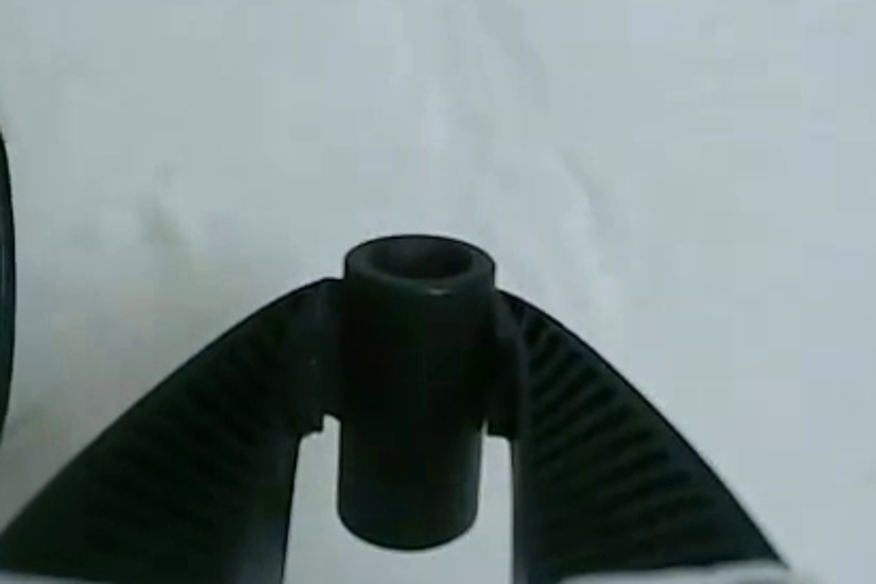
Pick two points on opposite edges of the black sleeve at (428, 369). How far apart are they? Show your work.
True size ≈ 4.1 cm
Edge pixels: (428, 237), (428, 548)
Apparent size = 548 − 237 = 311 px
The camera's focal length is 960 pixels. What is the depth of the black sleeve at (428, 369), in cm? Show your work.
Depth = focal length × true size / apparent size = 960 × 4.1 / 311 = 12.7 cm
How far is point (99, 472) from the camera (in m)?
0.09
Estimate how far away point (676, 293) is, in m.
0.19
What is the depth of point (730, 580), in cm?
8.0
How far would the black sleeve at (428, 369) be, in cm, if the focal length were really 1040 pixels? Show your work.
Depth = focal length × true size / apparent size = 1040 × 4.1 / 311 = 13.7 cm
